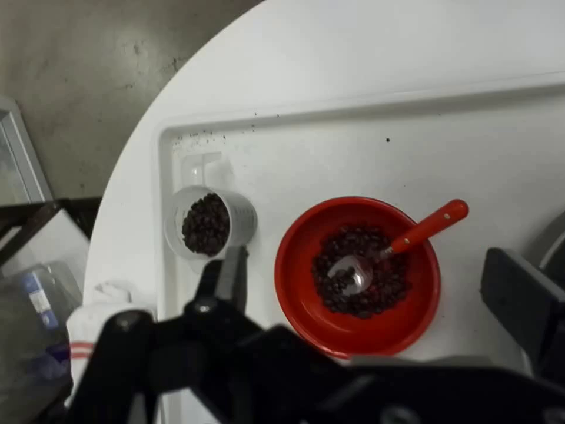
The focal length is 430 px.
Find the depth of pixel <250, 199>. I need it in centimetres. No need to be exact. That's 53 centimetres.
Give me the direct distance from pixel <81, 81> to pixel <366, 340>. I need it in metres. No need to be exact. Close to 1.55 metres.
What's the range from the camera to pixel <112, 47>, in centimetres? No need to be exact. Close to 155 centimetres.
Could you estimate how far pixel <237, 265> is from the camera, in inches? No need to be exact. I'd estimate 5 inches.
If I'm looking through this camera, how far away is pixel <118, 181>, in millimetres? Approximately 600 millimetres.
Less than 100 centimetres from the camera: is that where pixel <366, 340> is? Yes.
